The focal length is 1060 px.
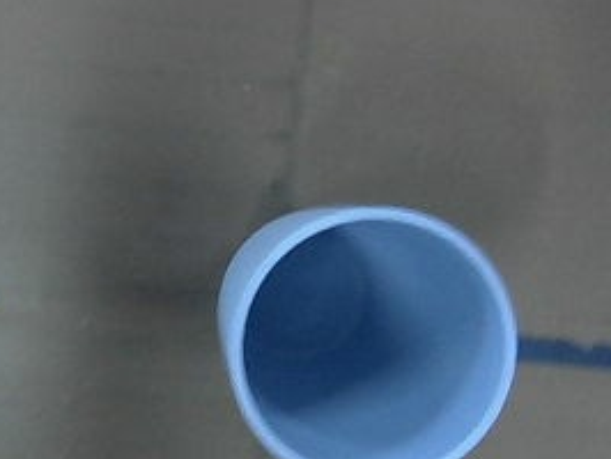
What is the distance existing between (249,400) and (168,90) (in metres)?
0.137

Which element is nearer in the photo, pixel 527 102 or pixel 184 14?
pixel 184 14

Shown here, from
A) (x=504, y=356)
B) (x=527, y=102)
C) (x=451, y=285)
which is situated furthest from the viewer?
(x=527, y=102)

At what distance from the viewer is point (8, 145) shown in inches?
14.69

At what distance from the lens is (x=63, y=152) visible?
377 millimetres

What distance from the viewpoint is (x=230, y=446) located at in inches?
15.74

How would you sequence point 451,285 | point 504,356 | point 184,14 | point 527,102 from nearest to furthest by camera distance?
point 504,356 < point 451,285 < point 184,14 < point 527,102

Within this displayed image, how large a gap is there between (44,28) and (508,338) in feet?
0.629

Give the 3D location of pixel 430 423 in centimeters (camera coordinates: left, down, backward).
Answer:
(-3.6, 5.8, -32.4)

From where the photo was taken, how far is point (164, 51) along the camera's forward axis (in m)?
0.379

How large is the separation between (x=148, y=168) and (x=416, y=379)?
0.397ft

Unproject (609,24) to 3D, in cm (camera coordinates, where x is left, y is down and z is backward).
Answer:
(-10.8, -7.4, -40.6)

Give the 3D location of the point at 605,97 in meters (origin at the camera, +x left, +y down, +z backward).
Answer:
(-0.108, -0.048, -0.409)

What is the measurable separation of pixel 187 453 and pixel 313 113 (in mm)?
135

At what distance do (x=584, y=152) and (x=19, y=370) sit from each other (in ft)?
0.731

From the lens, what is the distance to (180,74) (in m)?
0.381

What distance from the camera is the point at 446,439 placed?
0.311m

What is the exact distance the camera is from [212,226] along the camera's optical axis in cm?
38.9

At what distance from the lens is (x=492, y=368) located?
0.310 meters

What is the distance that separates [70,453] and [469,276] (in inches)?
6.76

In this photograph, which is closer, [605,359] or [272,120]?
[272,120]

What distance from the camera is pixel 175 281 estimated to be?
389mm

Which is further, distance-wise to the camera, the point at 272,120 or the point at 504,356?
the point at 272,120
